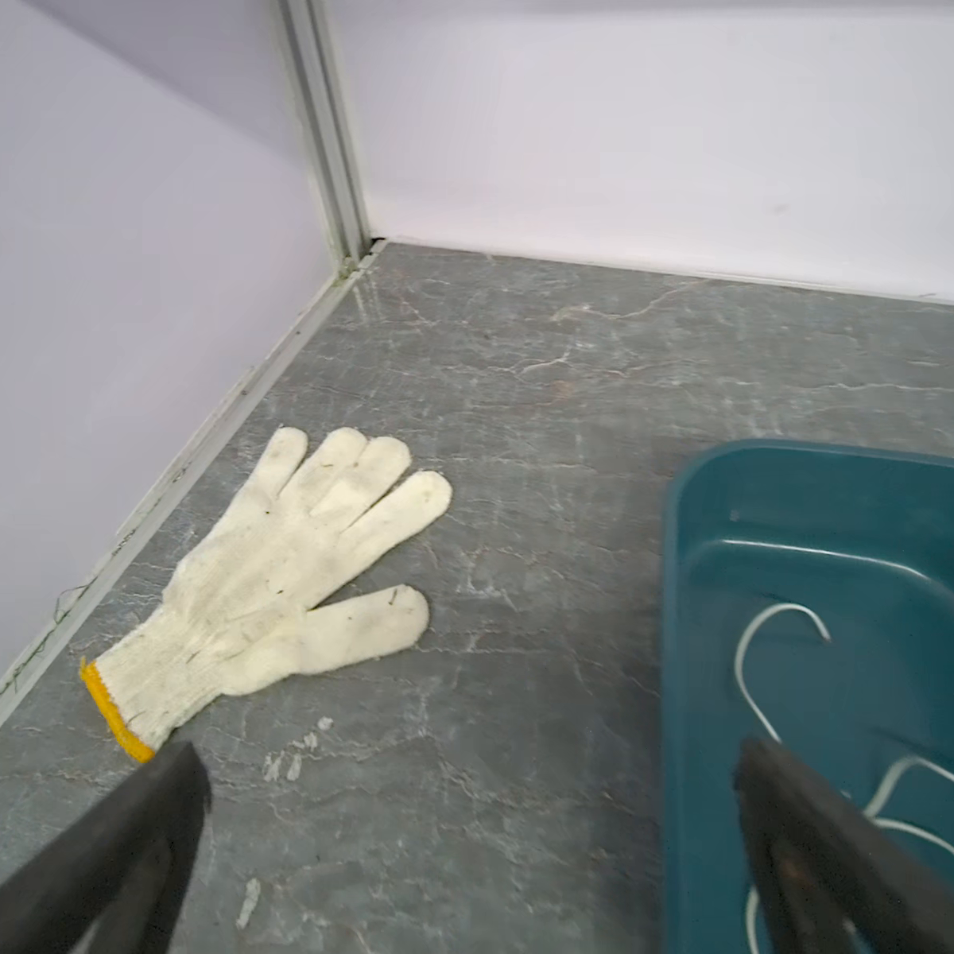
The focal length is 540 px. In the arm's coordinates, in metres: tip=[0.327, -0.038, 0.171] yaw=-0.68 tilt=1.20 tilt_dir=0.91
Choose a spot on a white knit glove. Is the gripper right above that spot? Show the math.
White knit glove: at (238, 630)
Where the gripper would land: (482, 897)
Offset right in the image: about -0.125 m
Offset up in the image: about 0.109 m
Image right, in the arm's axes = (cos(yaw), sin(yaw)) = (cos(-0.68), sin(-0.68)) = (0.778, -0.629)
Image up, in the arm's axes = (-sin(yaw), cos(yaw)) = (0.629, 0.778)
Move = offset right * image right + offset up * image up = -0.125 * (0.778, -0.629) + 0.109 * (0.629, 0.778) = (-0.029, 0.163) m
Target = tip + move = (0.327, -0.038) + (-0.029, 0.163) = (0.298, 0.125) m
Length of the move = sqrt((-0.029)^2 + 0.163^2) = 0.166 m
Lined up (within 0.02 m)? 0.166 >= 0.02, so no
